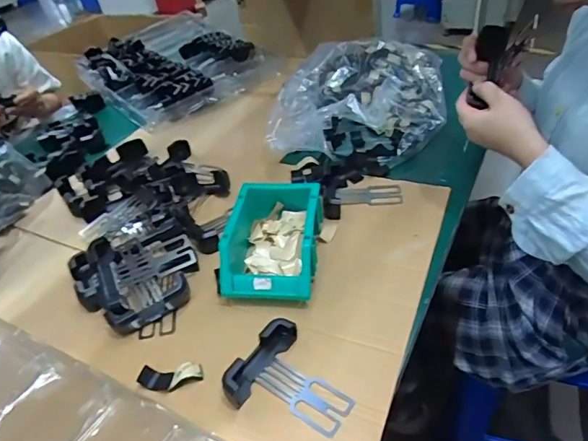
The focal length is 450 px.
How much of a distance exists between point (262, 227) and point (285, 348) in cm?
17.8

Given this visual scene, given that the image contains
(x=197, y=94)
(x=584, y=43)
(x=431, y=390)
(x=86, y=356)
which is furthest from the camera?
(x=431, y=390)

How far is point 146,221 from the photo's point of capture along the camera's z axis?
67.0 cm

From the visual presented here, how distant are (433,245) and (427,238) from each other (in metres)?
0.01

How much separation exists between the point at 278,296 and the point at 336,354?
0.09 m

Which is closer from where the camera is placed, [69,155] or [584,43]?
[584,43]

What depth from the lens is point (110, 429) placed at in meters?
0.44

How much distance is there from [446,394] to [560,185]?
719 mm

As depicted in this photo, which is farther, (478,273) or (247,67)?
(247,67)

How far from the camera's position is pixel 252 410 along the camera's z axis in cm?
44.4

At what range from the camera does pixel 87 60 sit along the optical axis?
1.15 m

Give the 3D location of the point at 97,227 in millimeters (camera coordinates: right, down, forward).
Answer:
(-298, 11, 691)

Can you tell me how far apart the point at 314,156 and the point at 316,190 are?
0.608 feet

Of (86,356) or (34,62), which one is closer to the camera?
(86,356)

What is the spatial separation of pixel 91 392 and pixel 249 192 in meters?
0.29

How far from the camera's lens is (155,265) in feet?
1.86

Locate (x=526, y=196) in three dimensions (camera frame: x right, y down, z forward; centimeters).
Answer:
(26.1, -2.7, 50.3)

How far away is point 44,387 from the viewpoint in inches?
19.33

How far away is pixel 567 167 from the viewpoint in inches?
18.70

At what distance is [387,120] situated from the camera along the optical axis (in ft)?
2.52

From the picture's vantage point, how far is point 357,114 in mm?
782

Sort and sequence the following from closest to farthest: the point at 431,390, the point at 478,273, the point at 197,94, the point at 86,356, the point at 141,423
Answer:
the point at 141,423
the point at 86,356
the point at 478,273
the point at 197,94
the point at 431,390

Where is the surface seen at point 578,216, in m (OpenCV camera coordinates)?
(0.297, -0.004, 0.467)
